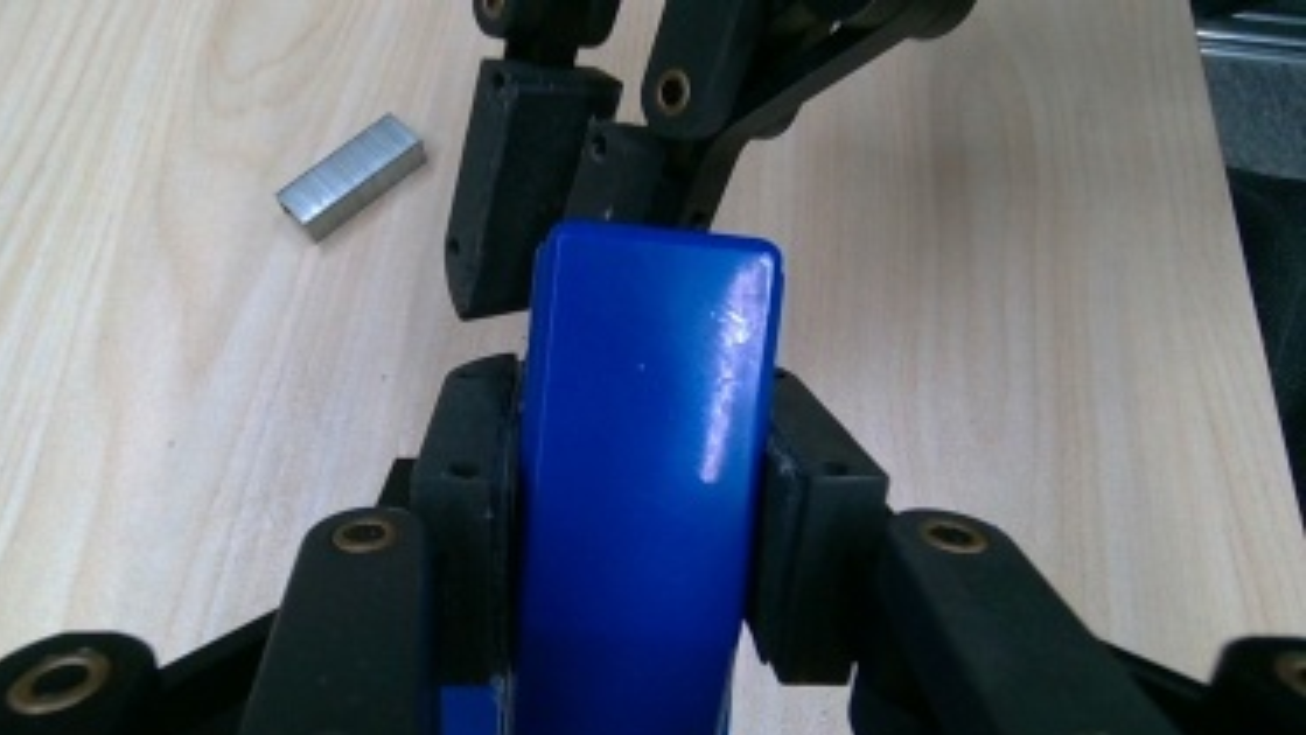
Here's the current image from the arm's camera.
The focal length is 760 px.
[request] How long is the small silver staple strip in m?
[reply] Roughly 0.035m at its longest.
